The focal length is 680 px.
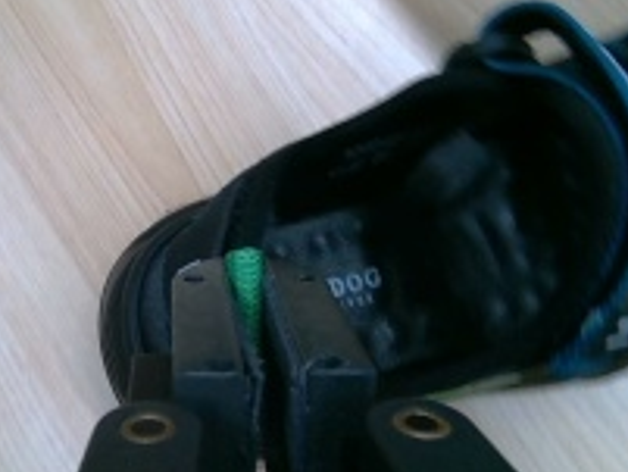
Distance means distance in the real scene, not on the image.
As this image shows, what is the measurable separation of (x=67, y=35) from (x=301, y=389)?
181 mm

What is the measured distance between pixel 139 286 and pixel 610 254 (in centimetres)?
9.8

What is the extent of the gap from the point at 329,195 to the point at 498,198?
3.0cm

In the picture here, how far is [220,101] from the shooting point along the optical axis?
21.5 cm

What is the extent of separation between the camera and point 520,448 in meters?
0.206

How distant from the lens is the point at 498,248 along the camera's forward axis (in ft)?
0.427

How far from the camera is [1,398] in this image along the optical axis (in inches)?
7.52

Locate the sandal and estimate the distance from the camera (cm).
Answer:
(492,232), 13.0 cm

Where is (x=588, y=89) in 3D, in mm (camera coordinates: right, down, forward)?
(40, -22, 110)

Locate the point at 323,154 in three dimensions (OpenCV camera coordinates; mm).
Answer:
(1, -14, 121)

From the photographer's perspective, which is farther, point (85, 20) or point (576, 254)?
point (85, 20)

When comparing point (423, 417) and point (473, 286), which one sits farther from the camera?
point (473, 286)

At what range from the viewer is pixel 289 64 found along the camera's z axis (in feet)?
0.719

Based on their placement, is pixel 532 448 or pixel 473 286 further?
pixel 532 448

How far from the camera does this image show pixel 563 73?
106 mm

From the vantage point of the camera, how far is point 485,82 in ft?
0.355

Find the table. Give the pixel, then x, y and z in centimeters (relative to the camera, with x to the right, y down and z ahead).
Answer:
(354, 17), at (1.2, -6.9, 22.5)

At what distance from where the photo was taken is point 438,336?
140mm
